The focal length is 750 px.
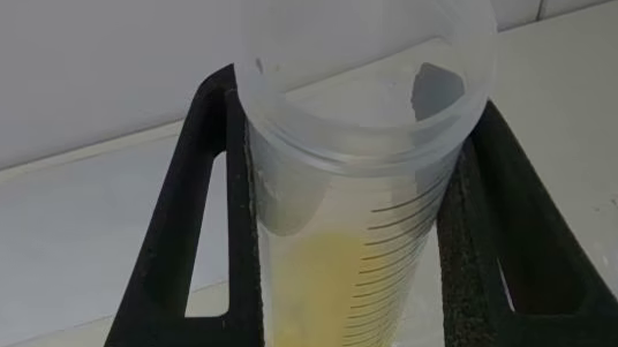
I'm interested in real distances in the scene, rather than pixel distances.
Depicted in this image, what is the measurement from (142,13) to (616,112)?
0.277 metres

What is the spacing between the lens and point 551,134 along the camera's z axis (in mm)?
430

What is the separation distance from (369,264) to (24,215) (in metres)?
0.323

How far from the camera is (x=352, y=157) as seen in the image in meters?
0.098

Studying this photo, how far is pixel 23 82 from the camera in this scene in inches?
15.42

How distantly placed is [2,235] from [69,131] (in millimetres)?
73

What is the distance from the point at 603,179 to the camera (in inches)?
16.10

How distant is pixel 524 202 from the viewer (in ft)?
0.323

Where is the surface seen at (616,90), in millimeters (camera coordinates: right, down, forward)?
(184, -51, 451)

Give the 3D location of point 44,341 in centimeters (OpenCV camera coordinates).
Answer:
(-12.8, 8.1, 36.0)

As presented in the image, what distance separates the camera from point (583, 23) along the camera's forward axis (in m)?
0.489

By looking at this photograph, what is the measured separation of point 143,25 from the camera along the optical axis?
0.391 metres

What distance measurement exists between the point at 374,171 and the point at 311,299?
0.041m

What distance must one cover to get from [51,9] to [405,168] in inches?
12.25

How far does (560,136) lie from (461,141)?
0.350 metres

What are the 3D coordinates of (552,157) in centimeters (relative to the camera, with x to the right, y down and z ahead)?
(13.5, -1.0, 42.0)

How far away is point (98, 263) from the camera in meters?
0.382

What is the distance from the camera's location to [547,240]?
0.092 meters
